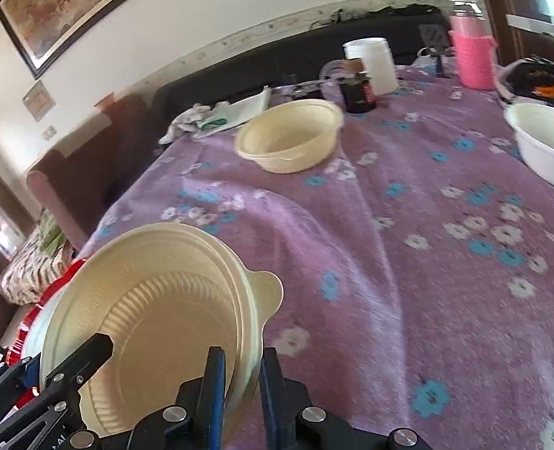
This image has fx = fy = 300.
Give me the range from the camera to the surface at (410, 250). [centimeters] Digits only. 22.9
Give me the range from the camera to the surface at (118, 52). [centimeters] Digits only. 163.5
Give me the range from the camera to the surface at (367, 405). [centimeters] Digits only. 14.4
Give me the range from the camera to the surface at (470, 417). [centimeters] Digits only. 11.6
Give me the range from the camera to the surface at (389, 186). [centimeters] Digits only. 29.7
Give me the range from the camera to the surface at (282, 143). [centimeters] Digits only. 44.4
